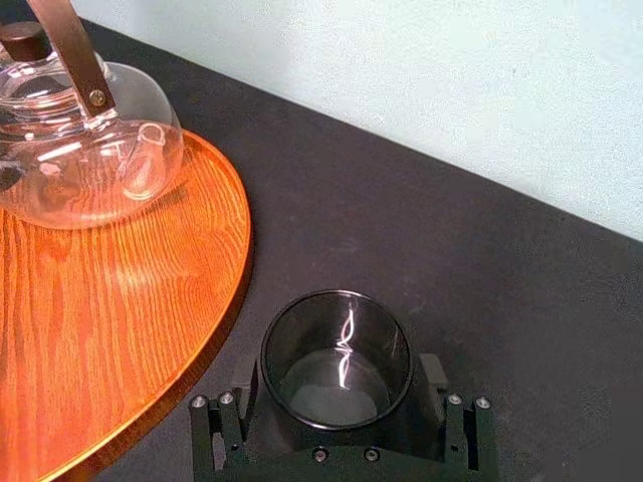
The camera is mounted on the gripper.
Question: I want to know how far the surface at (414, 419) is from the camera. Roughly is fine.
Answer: It's 20 cm away.

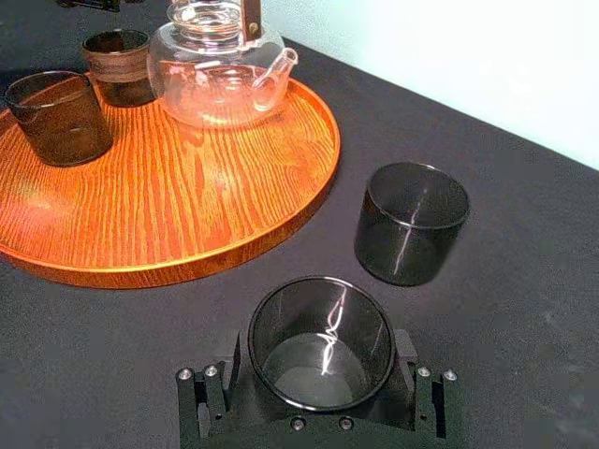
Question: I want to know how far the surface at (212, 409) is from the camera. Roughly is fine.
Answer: It's 14 cm away.

